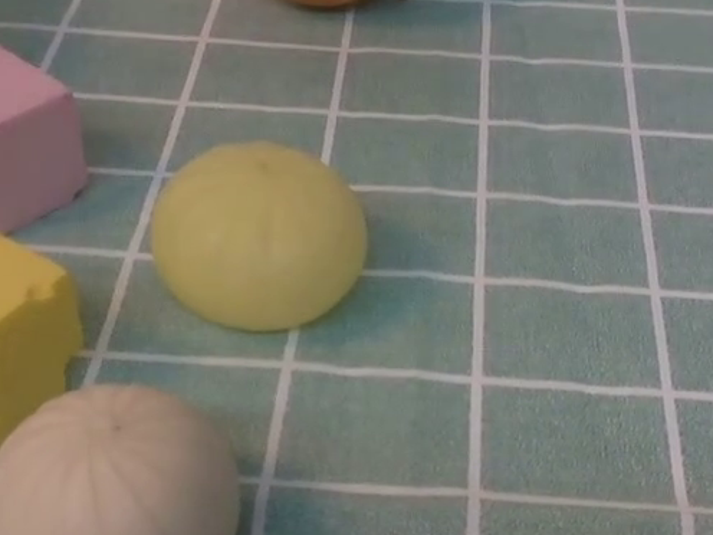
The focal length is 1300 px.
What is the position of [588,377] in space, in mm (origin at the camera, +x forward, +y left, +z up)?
(331, -59, -28)

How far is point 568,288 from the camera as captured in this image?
0.359 meters

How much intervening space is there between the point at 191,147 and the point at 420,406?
0.134m

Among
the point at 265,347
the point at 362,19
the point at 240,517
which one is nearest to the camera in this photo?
the point at 240,517

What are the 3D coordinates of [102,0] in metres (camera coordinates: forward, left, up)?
(0.489, 0.092, 0.096)

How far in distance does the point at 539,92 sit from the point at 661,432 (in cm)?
15.7

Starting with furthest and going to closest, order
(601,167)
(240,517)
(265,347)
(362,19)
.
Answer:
1. (362,19)
2. (601,167)
3. (265,347)
4. (240,517)

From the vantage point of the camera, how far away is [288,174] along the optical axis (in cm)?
33.5

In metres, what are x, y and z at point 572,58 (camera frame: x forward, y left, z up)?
(0.454, -0.074, 0.072)

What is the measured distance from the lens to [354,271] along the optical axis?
343 mm

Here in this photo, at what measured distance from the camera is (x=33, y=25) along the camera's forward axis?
47.4cm

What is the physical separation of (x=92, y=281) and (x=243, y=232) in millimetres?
61

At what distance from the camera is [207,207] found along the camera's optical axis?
329 mm

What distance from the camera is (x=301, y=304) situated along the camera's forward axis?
1.097ft

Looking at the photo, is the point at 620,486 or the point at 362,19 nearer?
the point at 620,486

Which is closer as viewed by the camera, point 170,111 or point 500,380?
point 500,380

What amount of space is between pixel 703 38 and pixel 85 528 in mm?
304

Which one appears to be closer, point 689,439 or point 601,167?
point 689,439

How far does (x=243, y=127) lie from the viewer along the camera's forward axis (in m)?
0.424

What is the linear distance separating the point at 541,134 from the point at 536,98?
0.022 meters

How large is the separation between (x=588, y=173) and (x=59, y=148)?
15.7cm

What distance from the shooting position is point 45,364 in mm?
314

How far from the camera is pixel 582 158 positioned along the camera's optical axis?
0.407 metres
